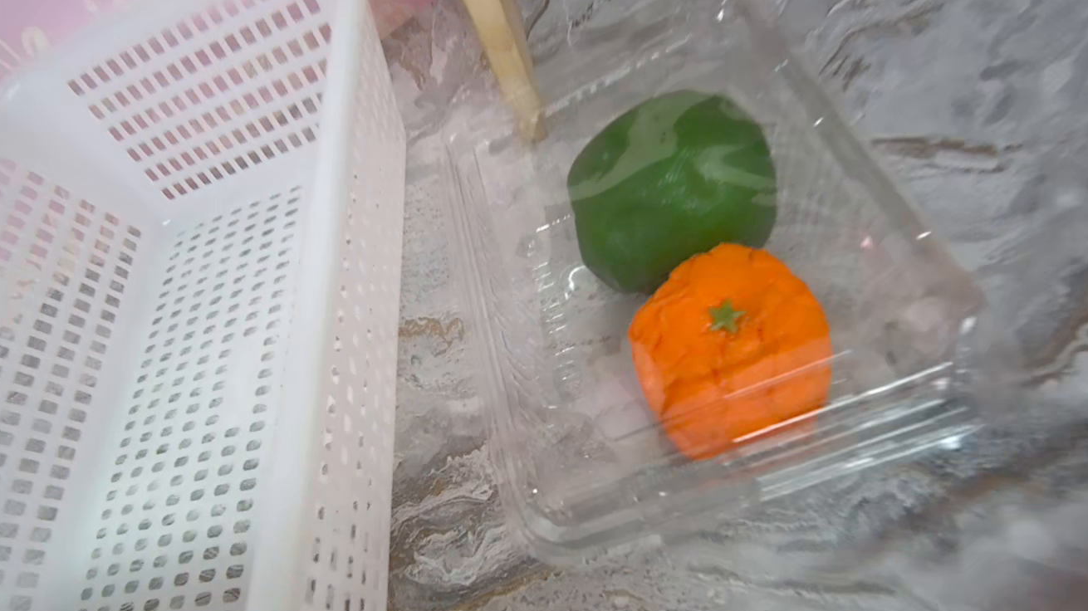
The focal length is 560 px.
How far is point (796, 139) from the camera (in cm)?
24.3
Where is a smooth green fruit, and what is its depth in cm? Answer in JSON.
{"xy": [674, 187], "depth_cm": 18.9}
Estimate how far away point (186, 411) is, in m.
0.309
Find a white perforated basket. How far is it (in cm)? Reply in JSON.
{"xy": [60, 324], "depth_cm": 32.5}
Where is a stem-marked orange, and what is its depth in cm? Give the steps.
Position in the image: (728, 349)
Endpoints: (691, 257), (767, 428)
Size in the image = √((767 − 691)² + (428 − 257)²) = 187 px
True size ≈ 5.5 cm
Depth = focal length × true size ÷ size in the image = 560 × 5.5 ÷ 187 = 16.5 cm
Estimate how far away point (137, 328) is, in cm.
35.5
